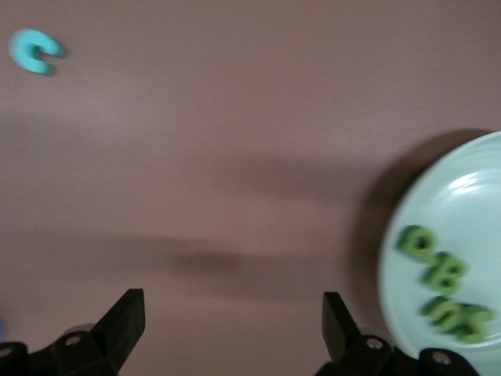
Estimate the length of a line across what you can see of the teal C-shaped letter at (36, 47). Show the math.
Real span ≈ 2.6 cm
Edges: (23, 68), (46, 34)
Apparent span = √((46 - 23)² + (68 - 34)²) = 41 px
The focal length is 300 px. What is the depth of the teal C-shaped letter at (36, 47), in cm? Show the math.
Depth = focal length · real span / apparent span = 300 · 2.6 / 41 = 19.0 cm
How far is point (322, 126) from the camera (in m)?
0.221
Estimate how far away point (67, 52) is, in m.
0.197
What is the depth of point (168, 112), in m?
0.209
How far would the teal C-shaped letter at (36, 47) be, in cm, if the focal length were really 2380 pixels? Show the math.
Depth = focal length · real span / apparent span = 2380 · 2.6 / 41 = 150.9 cm
